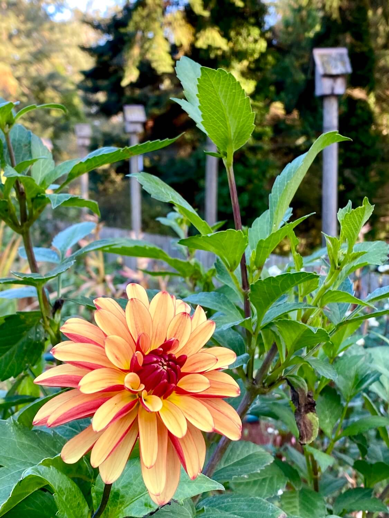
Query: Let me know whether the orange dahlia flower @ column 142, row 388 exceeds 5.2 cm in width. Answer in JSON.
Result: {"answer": true}
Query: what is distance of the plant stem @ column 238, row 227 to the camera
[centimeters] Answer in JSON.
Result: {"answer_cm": 39.1}
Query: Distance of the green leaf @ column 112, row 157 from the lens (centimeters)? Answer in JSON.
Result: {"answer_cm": 40.9}
